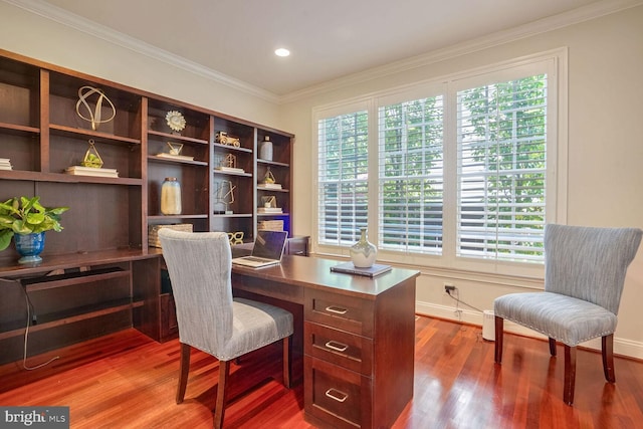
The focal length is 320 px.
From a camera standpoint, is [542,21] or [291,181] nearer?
[542,21]

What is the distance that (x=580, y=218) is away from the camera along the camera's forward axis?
8.41 feet

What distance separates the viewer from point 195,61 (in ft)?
11.2

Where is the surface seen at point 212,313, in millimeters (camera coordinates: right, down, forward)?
(-549, 501, 1600)

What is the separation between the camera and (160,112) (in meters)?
3.12

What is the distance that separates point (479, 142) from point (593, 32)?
3.62ft

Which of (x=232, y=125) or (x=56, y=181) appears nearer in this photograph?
(x=56, y=181)

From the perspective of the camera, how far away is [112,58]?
2.85 m

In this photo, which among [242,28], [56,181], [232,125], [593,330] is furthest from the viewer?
[232,125]

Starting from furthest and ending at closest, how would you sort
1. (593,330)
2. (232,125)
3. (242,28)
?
(232,125), (242,28), (593,330)

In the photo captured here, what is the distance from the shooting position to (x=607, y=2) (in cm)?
240

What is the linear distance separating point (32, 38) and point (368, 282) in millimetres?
3074

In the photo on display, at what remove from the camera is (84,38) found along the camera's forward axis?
8.81ft

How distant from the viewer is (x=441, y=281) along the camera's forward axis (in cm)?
322

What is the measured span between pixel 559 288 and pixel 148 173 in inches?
143

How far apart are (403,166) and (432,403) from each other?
2253mm

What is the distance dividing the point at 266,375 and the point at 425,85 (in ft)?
9.89

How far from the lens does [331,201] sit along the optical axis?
400 cm

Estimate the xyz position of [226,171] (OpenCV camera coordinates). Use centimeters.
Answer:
(-104, -47, 347)

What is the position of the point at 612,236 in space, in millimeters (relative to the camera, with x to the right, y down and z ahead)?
(1925, 146, 2102)

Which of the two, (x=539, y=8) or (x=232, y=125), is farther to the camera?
(x=232, y=125)

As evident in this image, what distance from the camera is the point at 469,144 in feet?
9.84

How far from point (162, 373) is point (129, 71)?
2.64 metres
